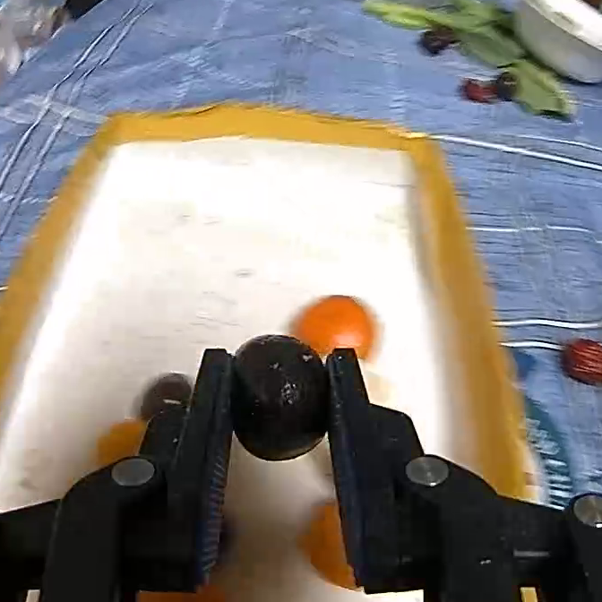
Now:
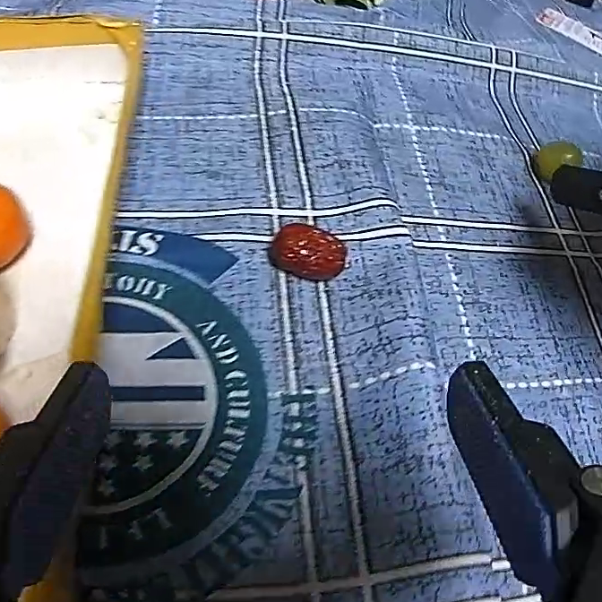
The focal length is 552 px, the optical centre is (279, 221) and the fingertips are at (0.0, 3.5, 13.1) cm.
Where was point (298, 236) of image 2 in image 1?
[586, 350]
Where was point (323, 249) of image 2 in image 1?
out of view
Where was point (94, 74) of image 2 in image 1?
[373, 175]
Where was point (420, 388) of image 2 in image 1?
out of view
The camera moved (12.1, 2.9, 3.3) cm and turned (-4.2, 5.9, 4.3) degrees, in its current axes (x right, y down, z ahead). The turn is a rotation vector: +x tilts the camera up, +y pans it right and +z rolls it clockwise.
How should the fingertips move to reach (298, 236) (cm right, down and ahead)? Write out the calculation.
In image 1: (586, 350)
Lens distortion: too large to triangulate
Depth by eye ≈ 21.7 cm
Right of the camera = (x − centre x) × depth / focal length = (298 − 279) × 21.7 / 552 = 0.7 cm
Down from the camera = (y − centre y) × depth / focal length = (236 − 221) × 21.7 / 552 = 0.6 cm
Offset = (right, down, depth) − fingertips = (0.7, 0.6, 21.7) − (0.0, 3.5, 13.1) = (0.7, -2.9, 8.6) cm
Would closing now pinch that exact spot? no
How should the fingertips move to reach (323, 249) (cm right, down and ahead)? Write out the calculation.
In image 1: out of view, so can't triangulate
Depth by eye ≈ 21.5 cm
Right of the camera = (x − centre x) × depth / focal length = (323 − 279) × 21.5 / 552 = 1.7 cm
Down from the camera = (y − centre y) × depth / focal length = (249 − 221) × 21.5 / 552 = 1.1 cm
Offset = (right, down, depth) − fingertips = (1.7, 1.1, 21.5) − (0.0, 3.5, 13.1) = (1.7, -2.4, 8.4) cm
Would closing now pinch that exact spot? no
